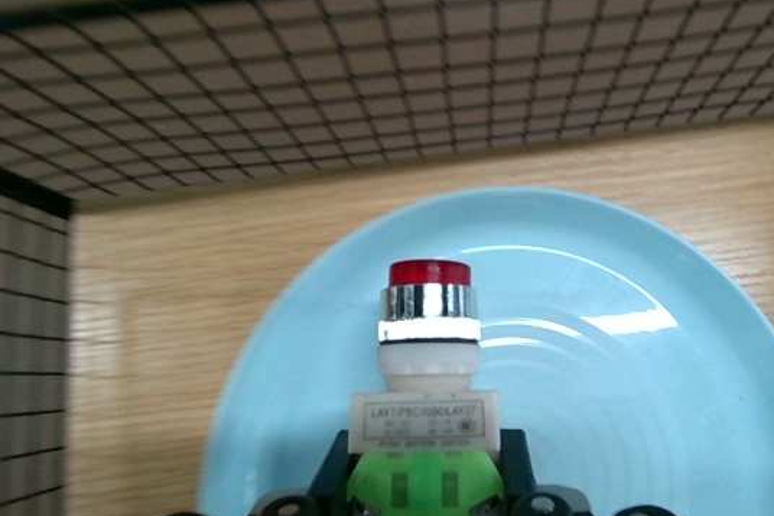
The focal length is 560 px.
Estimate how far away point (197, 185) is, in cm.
20.5
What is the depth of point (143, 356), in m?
0.192
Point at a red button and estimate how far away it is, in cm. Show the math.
Position in the image: (415, 272)
Endpoints: (390, 272), (470, 272)
Span in the image = 470 - 390 = 80 px
Physical span ≈ 2.1 cm
Depth = focal length · physical span / span in the image = 560 · 2.1 / 80 = 14.7 cm
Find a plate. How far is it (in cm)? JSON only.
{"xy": [653, 389], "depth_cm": 18.7}
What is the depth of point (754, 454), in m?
0.181
